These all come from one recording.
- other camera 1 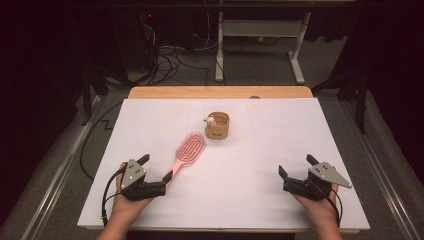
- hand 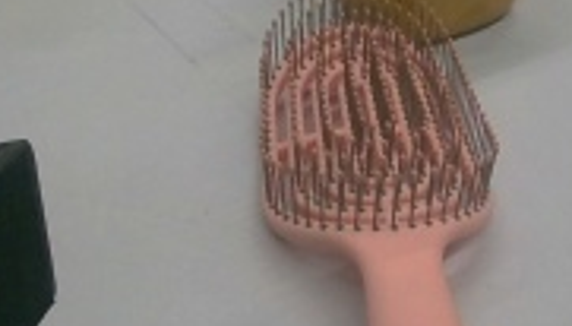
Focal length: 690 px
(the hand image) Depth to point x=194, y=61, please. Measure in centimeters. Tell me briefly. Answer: 29.5 centimetres.
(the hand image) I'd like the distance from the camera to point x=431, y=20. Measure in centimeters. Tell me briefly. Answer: Roughly 28.2 centimetres from the viewpoint.
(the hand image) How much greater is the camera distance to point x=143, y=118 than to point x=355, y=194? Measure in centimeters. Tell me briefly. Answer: Point x=143, y=118 is farther by 6.9 centimetres.
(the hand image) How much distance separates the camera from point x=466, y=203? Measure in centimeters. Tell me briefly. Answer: It's 19.3 centimetres away.
